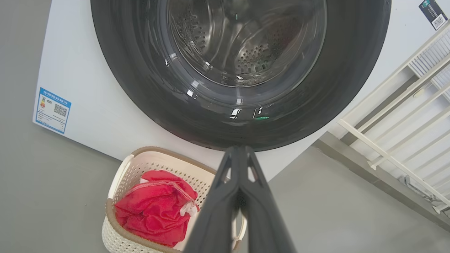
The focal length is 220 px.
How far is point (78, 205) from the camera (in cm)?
46.5
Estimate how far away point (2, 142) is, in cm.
46.4
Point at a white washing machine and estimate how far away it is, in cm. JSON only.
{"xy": [230, 24], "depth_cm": 43.2}
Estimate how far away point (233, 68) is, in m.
0.47
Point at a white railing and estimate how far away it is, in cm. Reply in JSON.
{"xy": [449, 172], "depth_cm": 165.8}
